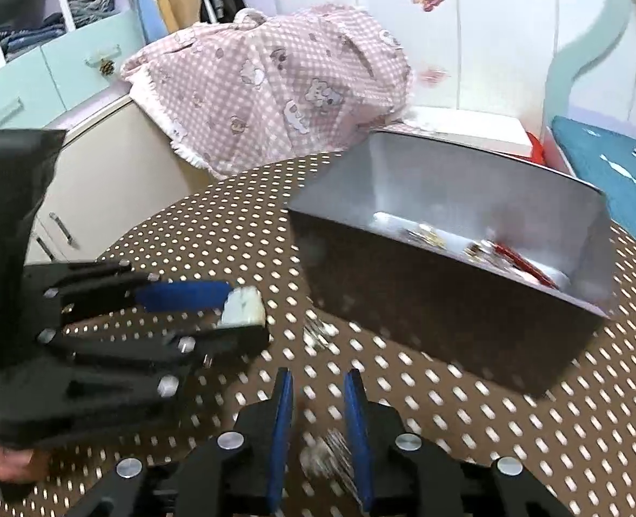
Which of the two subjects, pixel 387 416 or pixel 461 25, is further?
pixel 461 25

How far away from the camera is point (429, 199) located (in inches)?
8.05

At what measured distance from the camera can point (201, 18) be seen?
0.925 m

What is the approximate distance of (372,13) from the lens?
1.070m

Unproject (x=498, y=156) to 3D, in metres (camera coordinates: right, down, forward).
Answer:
(0.097, -0.058, 0.157)

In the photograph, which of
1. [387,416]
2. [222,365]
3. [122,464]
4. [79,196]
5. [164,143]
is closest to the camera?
[122,464]

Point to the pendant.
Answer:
[240,308]

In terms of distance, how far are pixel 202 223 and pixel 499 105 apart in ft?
4.467

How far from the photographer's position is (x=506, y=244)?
0.190m

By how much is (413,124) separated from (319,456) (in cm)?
121.0

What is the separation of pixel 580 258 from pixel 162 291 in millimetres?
235

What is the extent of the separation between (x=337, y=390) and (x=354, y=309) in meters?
0.042

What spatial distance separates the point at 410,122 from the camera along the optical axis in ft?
3.732

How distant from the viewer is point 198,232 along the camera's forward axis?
26.9 centimetres

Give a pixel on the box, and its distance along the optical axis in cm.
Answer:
(452, 310), 12.5 cm

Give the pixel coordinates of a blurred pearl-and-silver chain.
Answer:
(330, 461)

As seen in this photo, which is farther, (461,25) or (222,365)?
(461,25)

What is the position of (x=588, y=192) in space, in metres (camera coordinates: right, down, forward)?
(0.142, -0.040, 0.131)

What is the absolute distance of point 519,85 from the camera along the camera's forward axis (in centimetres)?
103.7

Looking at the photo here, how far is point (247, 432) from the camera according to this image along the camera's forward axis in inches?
3.18
